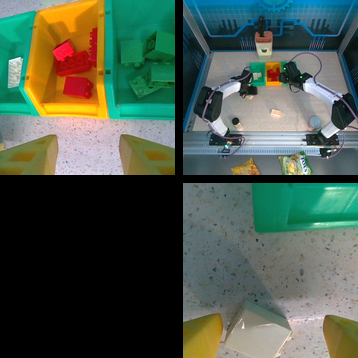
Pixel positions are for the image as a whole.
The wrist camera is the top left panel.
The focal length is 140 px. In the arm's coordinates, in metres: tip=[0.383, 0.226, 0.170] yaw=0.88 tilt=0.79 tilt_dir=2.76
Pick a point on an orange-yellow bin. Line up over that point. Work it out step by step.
Orange-yellow bin: at (47, 22)
Going straight down, the gripper lands at: (115, 135)
Error right in the image ≈ -0.101 m
Error up in the image ≈ 0.194 m
Image right, in the arm's axes = (cos(yaw), sin(yaw)) = (cos(0.88), sin(0.88)) = (0.637, 0.771)
Image up, in the arm's axes = (-sin(yaw), cos(yaw)) = (-0.771, 0.637)
Move = error right × image right + error up × image up = -0.101 × (0.637, 0.771) + 0.194 × (-0.771, 0.637) = (-0.214, 0.046) m
Target = tip + move = (0.383, 0.226) + (-0.214, 0.046) = (0.169, 0.272) m
Length of the move = √((-0.214)² + 0.046²) = 0.219 m
Lined up before moving (within 0.02 m)? 0.219 ≥ 0.02, so no
